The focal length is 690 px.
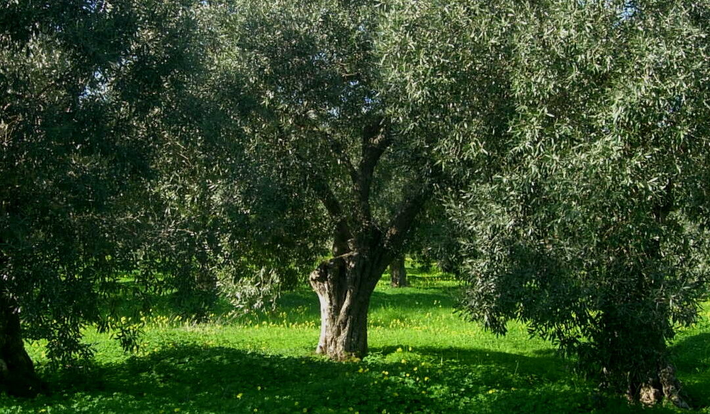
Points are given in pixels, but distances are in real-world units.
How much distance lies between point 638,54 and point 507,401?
254 inches

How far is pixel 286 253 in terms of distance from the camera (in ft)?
50.5

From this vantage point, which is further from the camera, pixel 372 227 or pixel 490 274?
pixel 372 227

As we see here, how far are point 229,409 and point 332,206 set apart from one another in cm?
500

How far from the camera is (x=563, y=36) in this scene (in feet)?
30.9

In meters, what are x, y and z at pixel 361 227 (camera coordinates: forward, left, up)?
(15.28, -0.15, -0.45)

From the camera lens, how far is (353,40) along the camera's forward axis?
13094mm

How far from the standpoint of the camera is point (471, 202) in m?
10.8

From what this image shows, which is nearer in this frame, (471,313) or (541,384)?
(471,313)

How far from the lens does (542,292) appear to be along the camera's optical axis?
9586mm

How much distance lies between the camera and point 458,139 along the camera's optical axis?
10.5m

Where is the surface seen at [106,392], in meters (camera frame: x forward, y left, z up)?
(12.48, 4.51, -3.37)

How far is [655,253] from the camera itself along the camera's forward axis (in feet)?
32.8

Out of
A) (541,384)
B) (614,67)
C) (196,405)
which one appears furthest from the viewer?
(541,384)

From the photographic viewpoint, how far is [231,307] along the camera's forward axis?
2633 centimetres

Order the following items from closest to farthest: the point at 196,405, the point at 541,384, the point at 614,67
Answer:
1. the point at 614,67
2. the point at 196,405
3. the point at 541,384

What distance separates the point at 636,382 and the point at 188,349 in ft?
32.1

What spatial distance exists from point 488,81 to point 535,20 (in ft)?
3.77

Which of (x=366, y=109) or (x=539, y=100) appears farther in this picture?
(x=366, y=109)

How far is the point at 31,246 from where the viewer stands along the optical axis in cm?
920

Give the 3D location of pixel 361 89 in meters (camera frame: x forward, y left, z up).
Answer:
(13.50, -0.14, 2.32)

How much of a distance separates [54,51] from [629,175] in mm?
8808

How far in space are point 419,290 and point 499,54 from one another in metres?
25.4
